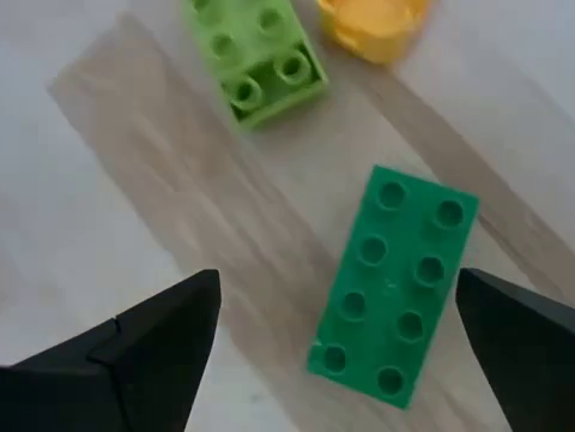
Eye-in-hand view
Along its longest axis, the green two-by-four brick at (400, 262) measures 6 cm.
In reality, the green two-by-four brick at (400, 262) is 3 cm wide.
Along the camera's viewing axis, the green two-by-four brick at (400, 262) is 11 cm out.
